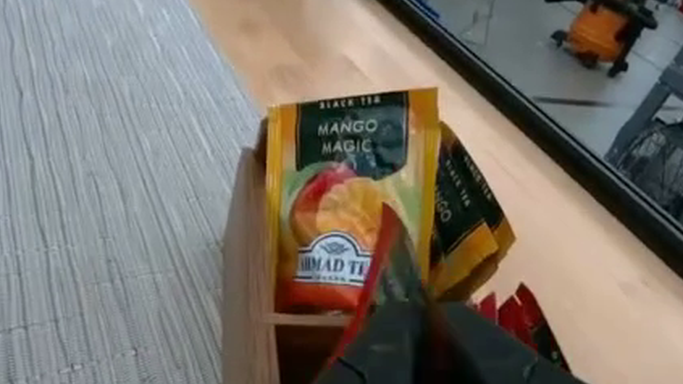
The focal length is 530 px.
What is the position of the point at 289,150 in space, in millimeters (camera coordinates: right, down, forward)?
(-17, -14, 181)

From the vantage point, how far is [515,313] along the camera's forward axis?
0.14 meters

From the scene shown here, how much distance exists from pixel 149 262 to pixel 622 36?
12.343 ft

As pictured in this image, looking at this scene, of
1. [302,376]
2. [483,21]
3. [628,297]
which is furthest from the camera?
[483,21]

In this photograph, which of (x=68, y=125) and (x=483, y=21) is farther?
(x=483, y=21)

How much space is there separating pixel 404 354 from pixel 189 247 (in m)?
0.16

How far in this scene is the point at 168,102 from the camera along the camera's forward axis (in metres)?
0.30

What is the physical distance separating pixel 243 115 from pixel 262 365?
20.6 cm

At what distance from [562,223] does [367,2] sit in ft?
1.12

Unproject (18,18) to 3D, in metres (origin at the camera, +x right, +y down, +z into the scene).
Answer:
(-0.192, -0.103, 0.327)

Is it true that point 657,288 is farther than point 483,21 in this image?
No

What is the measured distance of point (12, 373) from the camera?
0.16 metres

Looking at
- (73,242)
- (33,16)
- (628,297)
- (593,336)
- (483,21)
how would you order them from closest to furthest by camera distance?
1. (73,242)
2. (593,336)
3. (628,297)
4. (33,16)
5. (483,21)

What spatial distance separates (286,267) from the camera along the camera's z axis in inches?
6.53

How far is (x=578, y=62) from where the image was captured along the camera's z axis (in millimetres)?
3500

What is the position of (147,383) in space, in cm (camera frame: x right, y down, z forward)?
(-6.3, 6.3, 17.1)

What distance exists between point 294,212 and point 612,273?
222mm

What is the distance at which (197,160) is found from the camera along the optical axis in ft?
0.89

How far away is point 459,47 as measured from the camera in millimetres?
477

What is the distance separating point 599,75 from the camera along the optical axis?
11.208ft

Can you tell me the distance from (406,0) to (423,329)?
50.0cm

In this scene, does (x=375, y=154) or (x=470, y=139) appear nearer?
(x=375, y=154)

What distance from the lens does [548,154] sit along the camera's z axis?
15.72 inches
